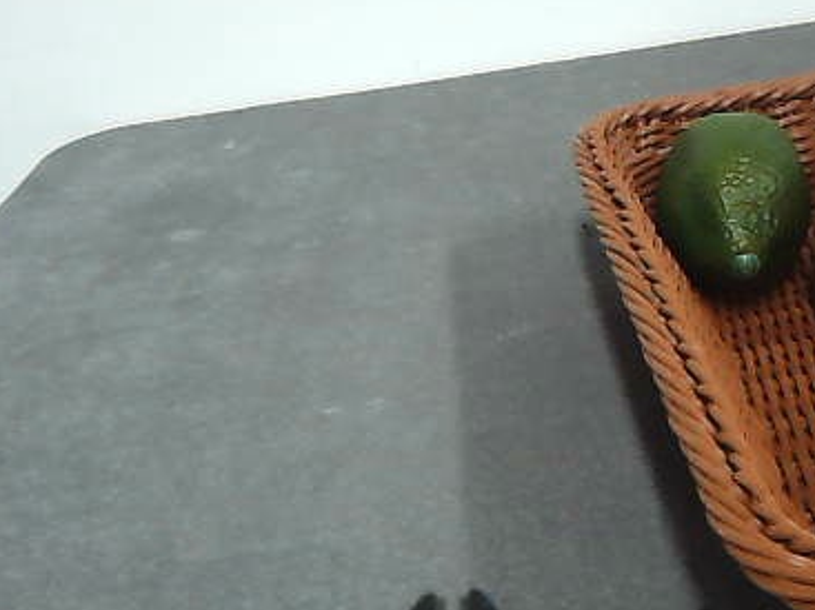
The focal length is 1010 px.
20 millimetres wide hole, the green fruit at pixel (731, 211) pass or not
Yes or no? no
